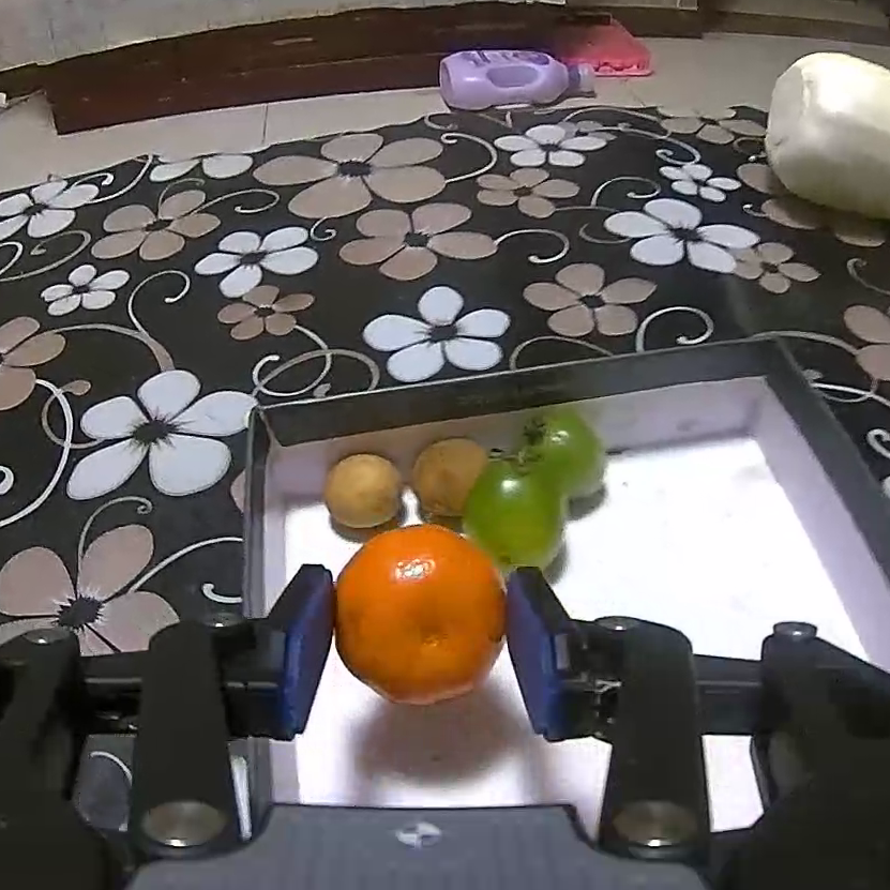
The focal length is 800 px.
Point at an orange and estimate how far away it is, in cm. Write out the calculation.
Pixel: (420, 604)
Edge pixels: (419, 525), (419, 704)
Span in the image = 704 - 525 = 179 px
Real span: about 3.7 cm
Depth = focal length * real span / span in the image = 800 * 3.7 / 179 = 16.5 cm
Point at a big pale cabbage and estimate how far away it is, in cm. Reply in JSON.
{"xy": [865, 139], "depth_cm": 34.4}
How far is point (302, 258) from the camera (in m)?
0.373
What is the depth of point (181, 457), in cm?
28.1
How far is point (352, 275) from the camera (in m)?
0.359
